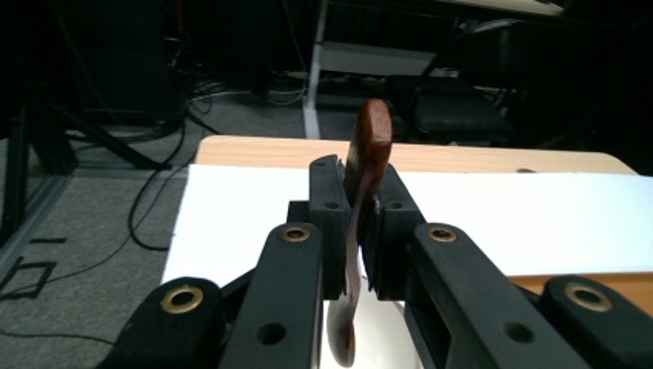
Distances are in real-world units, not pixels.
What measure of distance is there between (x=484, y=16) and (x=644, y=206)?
2.694 ft

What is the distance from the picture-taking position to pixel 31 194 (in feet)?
3.869

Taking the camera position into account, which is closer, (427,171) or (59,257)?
(427,171)

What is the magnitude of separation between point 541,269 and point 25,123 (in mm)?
1461

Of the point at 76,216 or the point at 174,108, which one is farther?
the point at 174,108

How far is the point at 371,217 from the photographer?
0.288ft

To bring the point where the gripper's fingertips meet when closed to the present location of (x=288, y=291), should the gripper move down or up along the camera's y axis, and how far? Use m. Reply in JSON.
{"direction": "down", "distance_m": 0.017}

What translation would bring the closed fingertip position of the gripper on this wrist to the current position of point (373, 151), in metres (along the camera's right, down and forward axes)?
(0.001, -0.010, -0.031)

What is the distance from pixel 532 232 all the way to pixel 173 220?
1128 millimetres

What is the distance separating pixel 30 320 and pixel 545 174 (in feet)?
4.094

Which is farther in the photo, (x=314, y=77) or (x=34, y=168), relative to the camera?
(x=314, y=77)

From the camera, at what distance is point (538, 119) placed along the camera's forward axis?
1308mm

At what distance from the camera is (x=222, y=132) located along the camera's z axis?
1.678 m

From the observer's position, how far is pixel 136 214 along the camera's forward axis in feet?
3.919

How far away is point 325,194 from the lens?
0.296 ft

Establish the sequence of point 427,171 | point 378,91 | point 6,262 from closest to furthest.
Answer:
1. point 427,171
2. point 6,262
3. point 378,91

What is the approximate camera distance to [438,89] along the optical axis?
1.304m

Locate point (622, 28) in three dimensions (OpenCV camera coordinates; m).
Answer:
(0.992, -0.525, 1.114)

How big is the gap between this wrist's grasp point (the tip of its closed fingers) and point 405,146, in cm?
50.2

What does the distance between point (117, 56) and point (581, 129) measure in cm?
185.8

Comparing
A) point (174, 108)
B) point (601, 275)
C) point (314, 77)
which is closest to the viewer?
point (601, 275)

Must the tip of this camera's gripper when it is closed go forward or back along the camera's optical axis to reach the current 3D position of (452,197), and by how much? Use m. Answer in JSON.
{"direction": "forward", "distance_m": 0.355}

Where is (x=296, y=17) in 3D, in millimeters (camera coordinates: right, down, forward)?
(-164, -912, 1813)

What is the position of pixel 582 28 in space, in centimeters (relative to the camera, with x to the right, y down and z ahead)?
(83.5, -51.0, 107.9)

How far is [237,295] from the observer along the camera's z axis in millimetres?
69

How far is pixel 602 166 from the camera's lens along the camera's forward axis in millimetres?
641

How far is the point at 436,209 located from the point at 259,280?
412 millimetres
